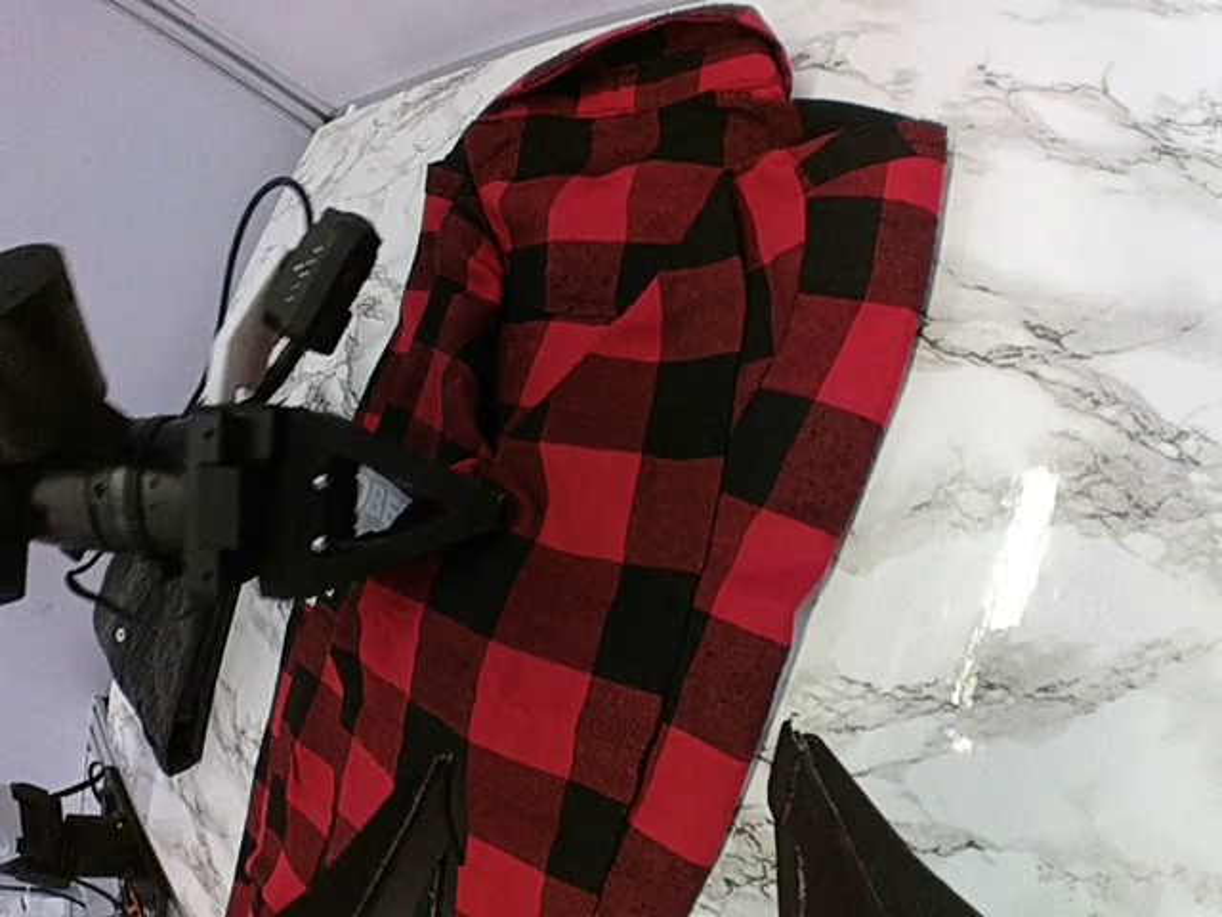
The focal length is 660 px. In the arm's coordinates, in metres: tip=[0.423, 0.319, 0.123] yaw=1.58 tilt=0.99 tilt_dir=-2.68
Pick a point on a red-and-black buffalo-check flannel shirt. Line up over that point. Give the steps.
Red-and-black buffalo-check flannel shirt: pixel (663, 304)
Going straight down, the gripper lands at: (807, 741)
Gap right in the picture ≈ -0.033 m
Gap up in the picture ≈ 0.157 m
Picture right, in the arm's axes = (cos(yaw), sin(yaw)) = (cos(1.58), sin(1.58)) = (-0.009, 1.000)
Picture up, in the arm's axes = (-sin(yaw), cos(yaw)) = (-1.000, -0.009)
Move = gap right · picture right + gap up · picture up = -0.033 · (-0.009, 1.000) + 0.157 · (-1.000, -0.009) = (-0.157, -0.034) m
Target = tip + move = (0.423, 0.319) + (-0.157, -0.034) = (0.266, 0.285) m
Distance to move = √((-0.157)² + (-0.034)²) = 0.161 m
Lined up already (within 0.02 m)? 0.161 ≥ 0.02, so no
